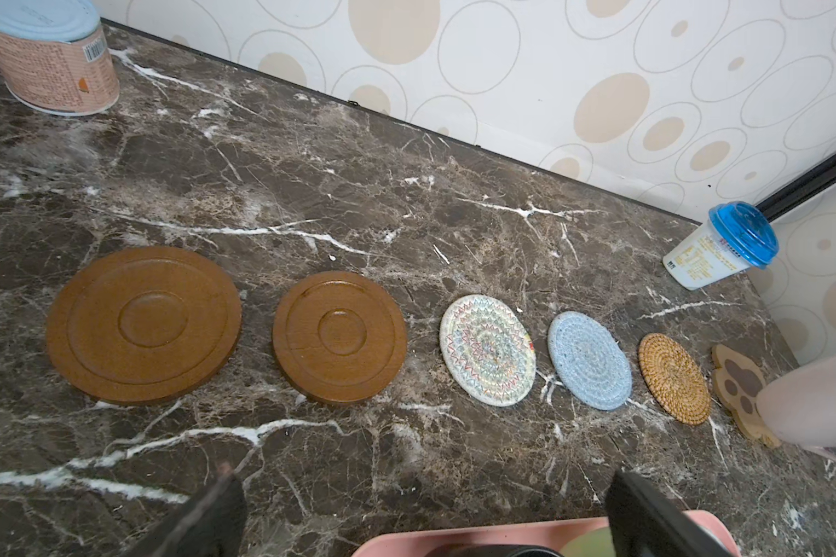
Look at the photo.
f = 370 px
Quick check: if the gripper pushes 10 centimetres straight ahead, do the fingertips go beyond the blue-grey woven coaster at pixel <593, 371>? True or false?
=> False
Quick check: is the blue-grey woven coaster at pixel <593, 371> to the left of the end effector? True or false?
=> False
